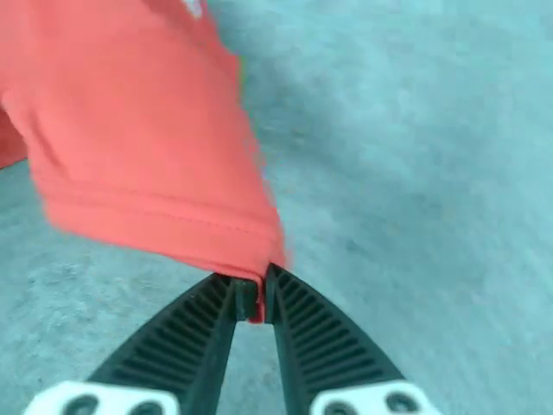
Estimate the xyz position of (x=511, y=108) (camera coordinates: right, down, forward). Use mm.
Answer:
(169, -74, 293)

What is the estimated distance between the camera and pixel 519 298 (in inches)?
12.72

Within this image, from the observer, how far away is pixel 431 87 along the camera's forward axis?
0.911 feet

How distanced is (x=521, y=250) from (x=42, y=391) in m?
0.365

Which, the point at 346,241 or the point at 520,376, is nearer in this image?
the point at 346,241

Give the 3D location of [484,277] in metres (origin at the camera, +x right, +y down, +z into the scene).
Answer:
(0.159, 0.056, 0.313)

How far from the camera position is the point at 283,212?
10.61 inches

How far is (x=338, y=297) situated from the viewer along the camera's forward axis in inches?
11.37

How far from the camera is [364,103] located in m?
0.269

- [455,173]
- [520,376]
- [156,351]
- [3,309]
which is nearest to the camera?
[156,351]

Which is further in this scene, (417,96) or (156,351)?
(417,96)

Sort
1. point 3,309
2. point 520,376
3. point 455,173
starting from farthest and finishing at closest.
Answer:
point 520,376 → point 455,173 → point 3,309

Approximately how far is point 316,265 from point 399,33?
17.1cm

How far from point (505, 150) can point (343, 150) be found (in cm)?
12.9

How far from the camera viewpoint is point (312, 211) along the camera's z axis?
0.898 ft

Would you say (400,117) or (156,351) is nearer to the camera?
(156,351)

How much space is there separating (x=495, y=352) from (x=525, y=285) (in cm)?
6.1

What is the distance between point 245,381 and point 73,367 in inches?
4.57

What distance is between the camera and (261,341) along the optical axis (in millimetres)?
282

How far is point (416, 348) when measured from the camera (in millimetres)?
309

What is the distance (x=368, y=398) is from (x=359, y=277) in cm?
22.0

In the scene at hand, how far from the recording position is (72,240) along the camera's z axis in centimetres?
24.6

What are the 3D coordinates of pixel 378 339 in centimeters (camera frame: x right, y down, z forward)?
(7.2, 10.1, 30.1)
